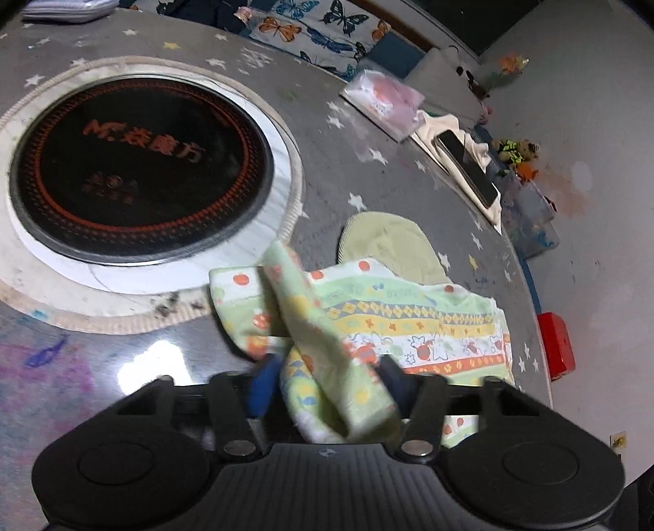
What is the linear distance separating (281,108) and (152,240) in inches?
8.94

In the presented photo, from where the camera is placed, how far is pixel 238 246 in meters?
0.20

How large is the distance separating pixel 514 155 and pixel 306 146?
1.84 m

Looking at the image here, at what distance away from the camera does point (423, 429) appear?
0.226ft

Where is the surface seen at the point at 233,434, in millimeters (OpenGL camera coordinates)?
(-23, -36, -66)

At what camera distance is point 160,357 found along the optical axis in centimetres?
13.8

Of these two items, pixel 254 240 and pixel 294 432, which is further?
pixel 254 240

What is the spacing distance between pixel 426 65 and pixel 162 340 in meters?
1.93

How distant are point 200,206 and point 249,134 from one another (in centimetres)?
10.7

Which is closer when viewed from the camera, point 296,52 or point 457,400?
point 457,400

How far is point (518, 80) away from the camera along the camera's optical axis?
5.117 ft

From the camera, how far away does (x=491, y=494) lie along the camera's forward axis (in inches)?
1.66

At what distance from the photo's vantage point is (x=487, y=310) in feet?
0.96

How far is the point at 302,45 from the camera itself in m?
1.19

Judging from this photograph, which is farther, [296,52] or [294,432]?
[296,52]

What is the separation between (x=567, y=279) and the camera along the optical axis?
4.033ft

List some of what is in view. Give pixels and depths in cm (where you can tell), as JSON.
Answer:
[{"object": "grey table", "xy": [334, 163], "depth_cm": 30.0}, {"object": "green hood", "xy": [388, 244], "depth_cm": 27.0}, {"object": "printed garment", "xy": [408, 322]}, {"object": "round cooktop", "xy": [138, 168], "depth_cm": 18.0}]

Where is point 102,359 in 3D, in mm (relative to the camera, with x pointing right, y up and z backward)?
(-114, -36, -119)
